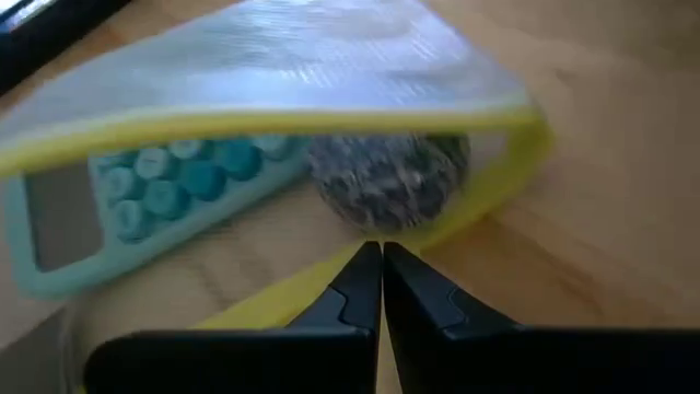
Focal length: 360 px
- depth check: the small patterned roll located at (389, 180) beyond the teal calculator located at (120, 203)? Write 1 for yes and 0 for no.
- 0
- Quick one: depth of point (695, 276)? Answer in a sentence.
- The picture puts point (695, 276) at a depth of 109 millimetres.
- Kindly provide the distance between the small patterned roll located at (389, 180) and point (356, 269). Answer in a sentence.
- Between the small patterned roll located at (389, 180) and point (356, 269), the distance is 46 millimetres.
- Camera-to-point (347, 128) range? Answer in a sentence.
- In this image, the depth of point (347, 128) is roughly 104 millimetres.
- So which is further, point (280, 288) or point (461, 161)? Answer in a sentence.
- Comparing point (461, 161) and point (280, 288), the more distant object is point (280, 288).
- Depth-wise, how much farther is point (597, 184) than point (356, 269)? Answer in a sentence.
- The depth of point (597, 184) minus the depth of point (356, 269) comes out to 50 millimetres.
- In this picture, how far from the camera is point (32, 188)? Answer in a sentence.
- The depth of point (32, 188) is 204 millimetres.
